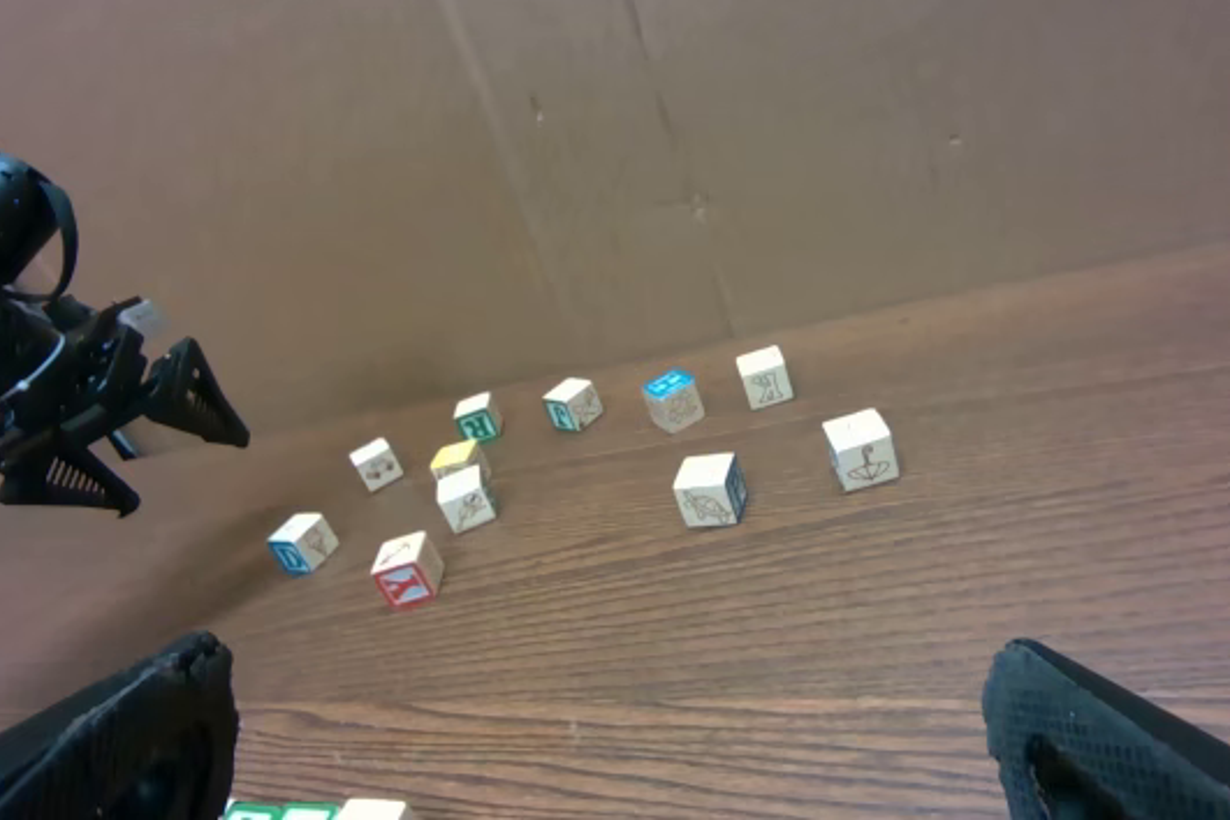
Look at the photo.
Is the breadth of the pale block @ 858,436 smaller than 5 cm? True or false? true
